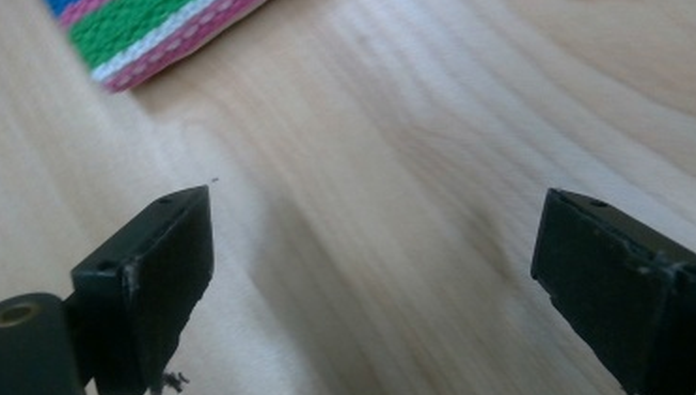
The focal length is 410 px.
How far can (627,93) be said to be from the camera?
0.397ft

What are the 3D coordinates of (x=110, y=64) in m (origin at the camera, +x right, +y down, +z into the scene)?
(-0.069, -0.038, 0.115)

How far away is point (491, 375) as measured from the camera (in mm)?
114

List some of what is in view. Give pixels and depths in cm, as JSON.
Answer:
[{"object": "striped cloth", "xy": [145, 14], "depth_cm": 11.4}]

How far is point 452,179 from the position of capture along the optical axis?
0.121 m

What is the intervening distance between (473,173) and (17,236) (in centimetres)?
14.5

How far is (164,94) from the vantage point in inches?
5.13

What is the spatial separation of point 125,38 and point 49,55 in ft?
0.145

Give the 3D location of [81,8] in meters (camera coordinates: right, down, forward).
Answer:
(-0.078, -0.055, 0.115)

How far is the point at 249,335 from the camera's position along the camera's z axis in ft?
0.390

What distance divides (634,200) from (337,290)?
3.44 inches

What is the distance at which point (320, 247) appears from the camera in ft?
0.397

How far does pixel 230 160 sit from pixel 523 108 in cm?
9.0

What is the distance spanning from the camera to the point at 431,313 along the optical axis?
0.382 feet

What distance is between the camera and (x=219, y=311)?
12.0 cm
